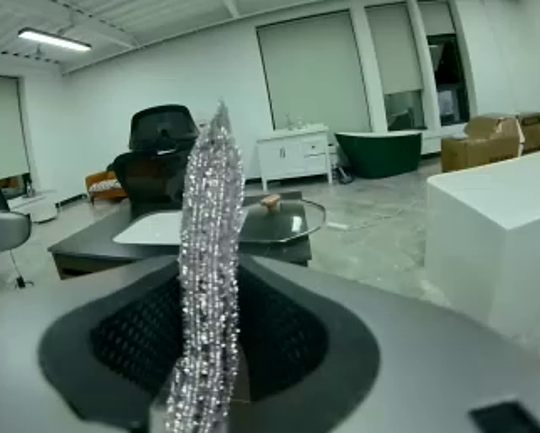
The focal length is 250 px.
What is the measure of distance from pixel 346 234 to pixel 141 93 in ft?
12.121

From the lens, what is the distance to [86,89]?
3433 millimetres

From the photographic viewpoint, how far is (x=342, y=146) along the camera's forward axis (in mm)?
3424

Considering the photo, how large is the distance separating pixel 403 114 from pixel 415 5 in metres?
1.782

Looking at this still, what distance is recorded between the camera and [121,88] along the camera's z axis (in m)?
3.433

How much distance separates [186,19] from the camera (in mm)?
2931

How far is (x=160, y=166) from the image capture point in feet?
3.406

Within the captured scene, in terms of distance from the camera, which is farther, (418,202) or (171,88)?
(171,88)

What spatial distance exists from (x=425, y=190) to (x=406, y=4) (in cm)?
303.9

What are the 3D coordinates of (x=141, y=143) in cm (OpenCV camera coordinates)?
(-56.8, -30.2, 99.7)

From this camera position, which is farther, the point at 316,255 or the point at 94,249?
the point at 316,255

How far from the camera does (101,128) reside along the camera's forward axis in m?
3.694

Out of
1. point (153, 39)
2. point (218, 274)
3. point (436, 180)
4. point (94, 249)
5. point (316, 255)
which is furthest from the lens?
point (153, 39)

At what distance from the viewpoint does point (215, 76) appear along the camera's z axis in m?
3.397

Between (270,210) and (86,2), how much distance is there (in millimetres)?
3343

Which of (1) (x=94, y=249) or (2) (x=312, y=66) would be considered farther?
(2) (x=312, y=66)

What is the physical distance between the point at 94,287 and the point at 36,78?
5.301m

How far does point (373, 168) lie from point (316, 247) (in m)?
1.804

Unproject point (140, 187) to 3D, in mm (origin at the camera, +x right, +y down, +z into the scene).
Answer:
(-584, -109, 1057)

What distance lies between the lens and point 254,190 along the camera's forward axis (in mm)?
3637

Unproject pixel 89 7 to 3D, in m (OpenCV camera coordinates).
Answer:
(-2.174, -2.422, 1.860)

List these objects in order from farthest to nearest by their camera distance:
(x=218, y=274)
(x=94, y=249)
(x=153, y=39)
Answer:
(x=153, y=39)
(x=94, y=249)
(x=218, y=274)

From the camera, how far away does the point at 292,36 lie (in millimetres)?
3238
